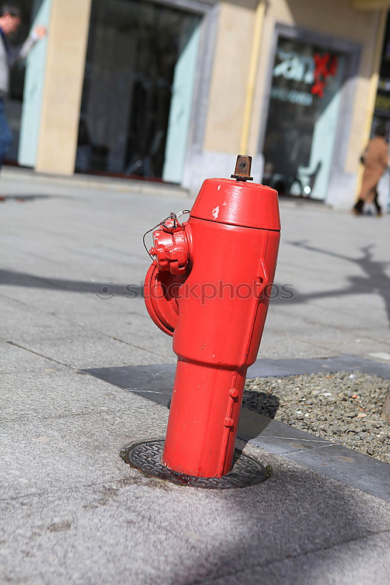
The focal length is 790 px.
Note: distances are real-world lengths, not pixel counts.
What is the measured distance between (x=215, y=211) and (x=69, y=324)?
101 inches

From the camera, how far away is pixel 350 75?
63.6ft

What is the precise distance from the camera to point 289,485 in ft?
9.75

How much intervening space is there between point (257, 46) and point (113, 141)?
12.3 feet

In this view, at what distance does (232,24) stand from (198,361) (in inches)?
595

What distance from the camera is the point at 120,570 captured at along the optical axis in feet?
7.27

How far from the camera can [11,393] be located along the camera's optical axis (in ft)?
11.9

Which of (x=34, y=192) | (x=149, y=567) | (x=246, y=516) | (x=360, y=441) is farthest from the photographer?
(x=34, y=192)

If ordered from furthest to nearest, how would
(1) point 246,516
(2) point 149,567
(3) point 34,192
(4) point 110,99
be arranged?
(4) point 110,99
(3) point 34,192
(1) point 246,516
(2) point 149,567

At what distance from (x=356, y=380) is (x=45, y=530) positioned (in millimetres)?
2618

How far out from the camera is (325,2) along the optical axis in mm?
18359

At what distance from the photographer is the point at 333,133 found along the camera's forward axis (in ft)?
64.9

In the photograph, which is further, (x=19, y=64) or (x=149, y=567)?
(x=19, y=64)

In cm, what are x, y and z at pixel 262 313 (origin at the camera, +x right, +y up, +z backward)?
(25, -8, -292)

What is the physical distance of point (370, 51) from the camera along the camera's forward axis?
64.1ft

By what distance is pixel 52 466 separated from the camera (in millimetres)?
2865

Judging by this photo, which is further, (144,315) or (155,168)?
(155,168)

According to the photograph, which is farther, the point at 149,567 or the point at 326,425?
the point at 326,425

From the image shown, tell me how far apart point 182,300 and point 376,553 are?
43.0 inches

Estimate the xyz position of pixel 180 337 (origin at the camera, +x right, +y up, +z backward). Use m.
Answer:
(-0.05, -0.17, -2.92)

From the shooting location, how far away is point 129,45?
16703 mm

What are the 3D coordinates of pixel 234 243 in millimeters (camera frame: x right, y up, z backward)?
(139, 173, -2764)

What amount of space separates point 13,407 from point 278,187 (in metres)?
16.5
